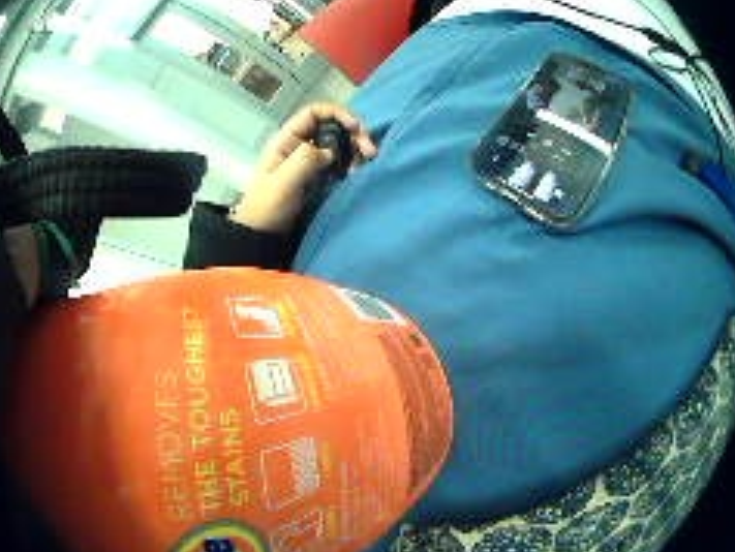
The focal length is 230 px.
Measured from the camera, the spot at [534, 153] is 100 mm away.
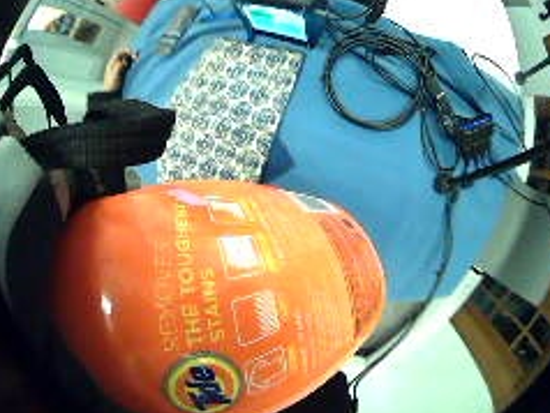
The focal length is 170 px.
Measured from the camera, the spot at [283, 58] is 203 mm away.
